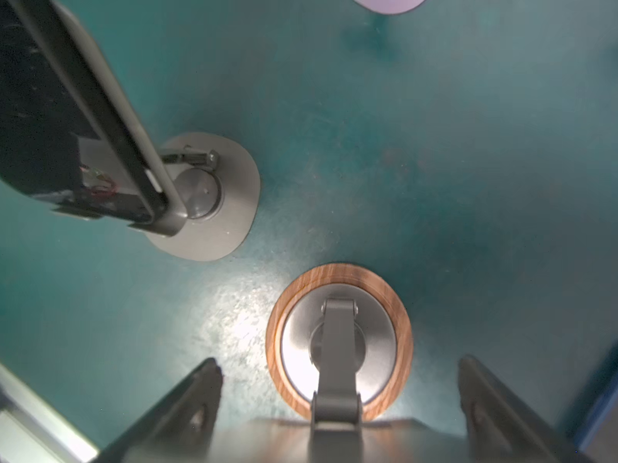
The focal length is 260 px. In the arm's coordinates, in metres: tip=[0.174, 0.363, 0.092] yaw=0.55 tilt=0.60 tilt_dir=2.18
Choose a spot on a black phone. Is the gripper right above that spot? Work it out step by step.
Black phone: at (39, 122)
Spot straight below the gripper: (331, 357)
Gap right in the picture ~ -0.090 m
Gap up in the picture ~ 0.077 m
Picture right, in the arm's axes = (cos(yaw), sin(yaw)) = (cos(0.55), sin(0.55)) = (0.853, 0.523)
Picture up, in the arm's axes = (-sin(yaw), cos(yaw)) = (-0.523, 0.853)
Move = gap right * picture right + gap up * picture up = -0.090 * (0.853, 0.523) + 0.077 * (-0.523, 0.853) = (-0.117, 0.019) m
Target = tip + move = (0.174, 0.363) + (-0.117, 0.019) = (0.057, 0.382) m
Length of the move = sqrt((-0.117)**2 + 0.019**2) = 0.119 m
Lined up (within 0.02 m)? 0.119 >= 0.02, so no
